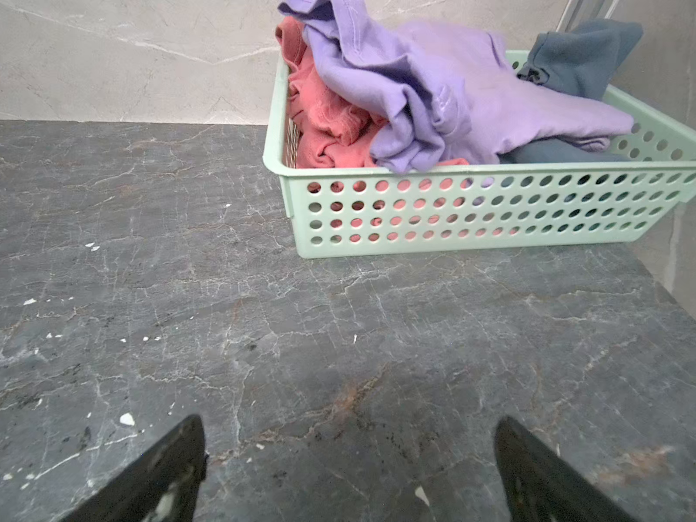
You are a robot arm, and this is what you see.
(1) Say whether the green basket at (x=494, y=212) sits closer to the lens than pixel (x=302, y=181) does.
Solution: No.
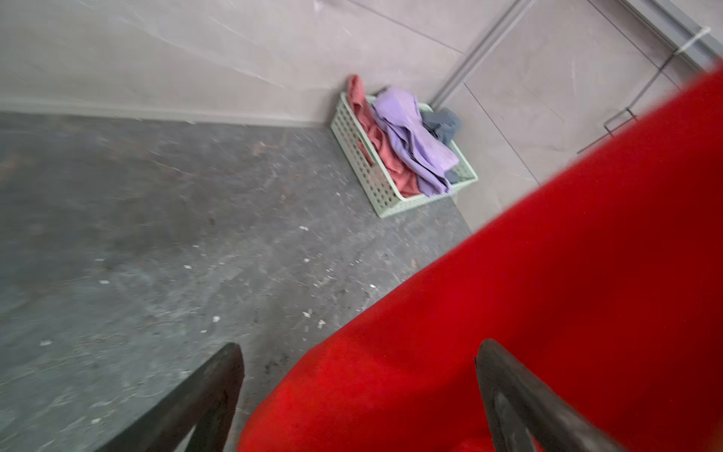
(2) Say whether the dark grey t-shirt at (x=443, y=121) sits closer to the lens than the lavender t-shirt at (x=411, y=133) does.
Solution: No.
